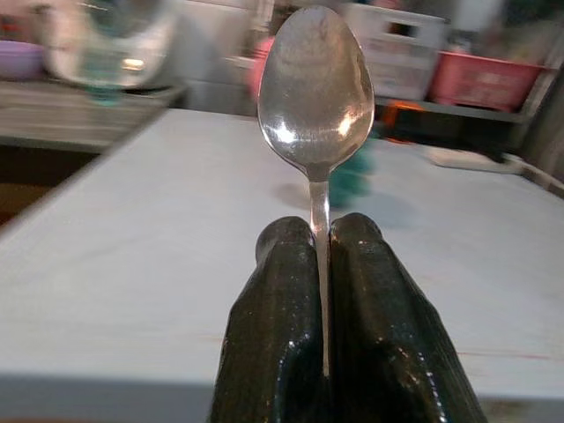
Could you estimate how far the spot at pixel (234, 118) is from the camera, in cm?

Roughly 83 centimetres from the viewpoint.

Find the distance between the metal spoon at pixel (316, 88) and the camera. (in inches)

5 inches from the camera.

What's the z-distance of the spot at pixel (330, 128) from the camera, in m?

Estimated at 0.12 metres.

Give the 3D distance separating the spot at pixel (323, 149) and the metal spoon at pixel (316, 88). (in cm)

Roughly 2 centimetres in a straight line.

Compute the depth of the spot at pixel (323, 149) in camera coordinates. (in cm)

It's about 12 centimetres away.

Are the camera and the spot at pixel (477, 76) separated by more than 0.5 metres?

yes

